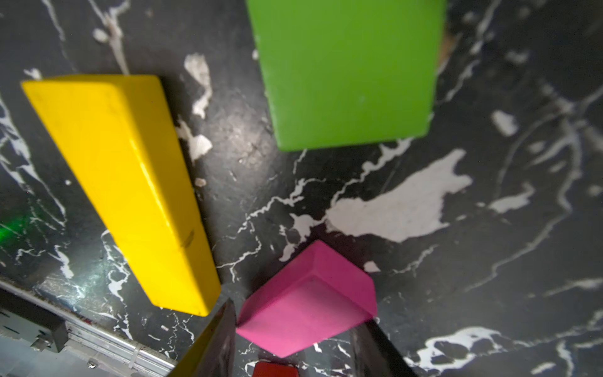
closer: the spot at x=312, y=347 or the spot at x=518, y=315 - the spot at x=518, y=315
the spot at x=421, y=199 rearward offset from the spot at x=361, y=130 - 0.020 m
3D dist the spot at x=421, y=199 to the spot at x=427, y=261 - 0.025 m
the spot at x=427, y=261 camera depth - 0.074 m
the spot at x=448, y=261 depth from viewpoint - 0.072 m
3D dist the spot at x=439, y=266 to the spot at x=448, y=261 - 0.003 m
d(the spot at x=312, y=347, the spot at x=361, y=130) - 0.125 m
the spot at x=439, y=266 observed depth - 0.074 m
